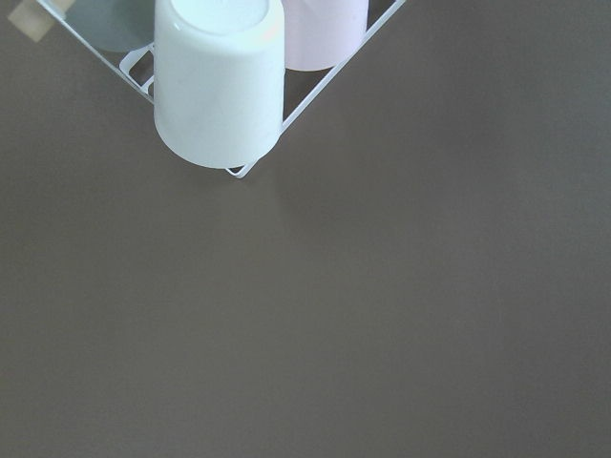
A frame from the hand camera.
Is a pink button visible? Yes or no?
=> no
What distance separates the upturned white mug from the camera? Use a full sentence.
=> Looking through the camera, the upturned white mug is about 21.1 centimeters away.
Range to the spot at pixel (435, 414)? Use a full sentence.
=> Relative to the camera, the spot at pixel (435, 414) sits at a depth of 33.2 centimeters.
